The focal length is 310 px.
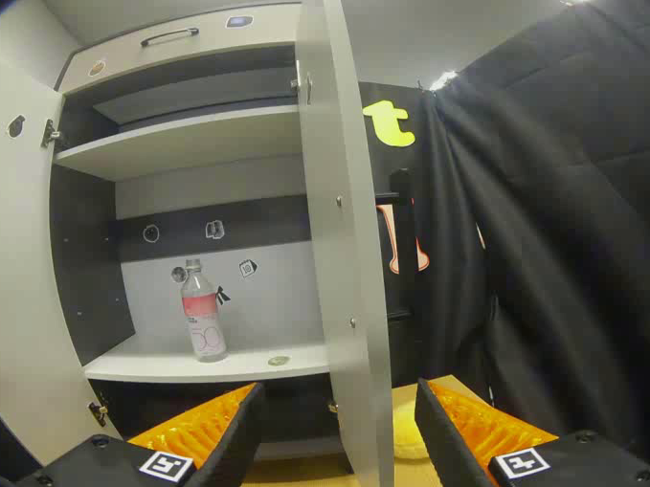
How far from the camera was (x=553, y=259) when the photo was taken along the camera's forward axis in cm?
69.0

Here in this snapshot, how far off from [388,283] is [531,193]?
558 millimetres

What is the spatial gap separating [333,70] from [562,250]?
2.676 ft

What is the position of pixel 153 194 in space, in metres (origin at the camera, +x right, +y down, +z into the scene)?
(-0.428, -0.143, 0.670)

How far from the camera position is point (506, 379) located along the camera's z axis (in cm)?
83.8

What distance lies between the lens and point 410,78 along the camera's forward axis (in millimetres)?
1260

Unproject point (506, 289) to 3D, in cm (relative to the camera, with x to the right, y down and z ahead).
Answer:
(61.8, 17.1, 89.6)

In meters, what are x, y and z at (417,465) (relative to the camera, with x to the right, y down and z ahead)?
(0.191, 0.531, 0.460)

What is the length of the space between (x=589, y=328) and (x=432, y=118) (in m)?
1.110

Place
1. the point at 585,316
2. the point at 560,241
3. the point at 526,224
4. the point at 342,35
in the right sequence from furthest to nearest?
the point at 526,224, the point at 560,241, the point at 585,316, the point at 342,35

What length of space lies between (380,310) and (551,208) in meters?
0.786

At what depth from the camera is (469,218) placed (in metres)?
1.048

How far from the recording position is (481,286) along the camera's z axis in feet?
3.288

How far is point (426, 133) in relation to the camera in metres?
1.168

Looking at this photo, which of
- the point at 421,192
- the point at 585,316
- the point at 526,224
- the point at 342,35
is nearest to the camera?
the point at 342,35

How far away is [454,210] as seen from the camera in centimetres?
108.4

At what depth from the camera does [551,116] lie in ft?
1.993

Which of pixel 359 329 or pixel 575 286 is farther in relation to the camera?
pixel 575 286

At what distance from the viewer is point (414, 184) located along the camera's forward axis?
3.561 feet

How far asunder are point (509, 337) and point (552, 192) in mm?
587

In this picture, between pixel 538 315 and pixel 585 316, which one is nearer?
pixel 585 316

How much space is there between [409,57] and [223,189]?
1301mm

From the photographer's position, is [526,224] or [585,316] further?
[526,224]
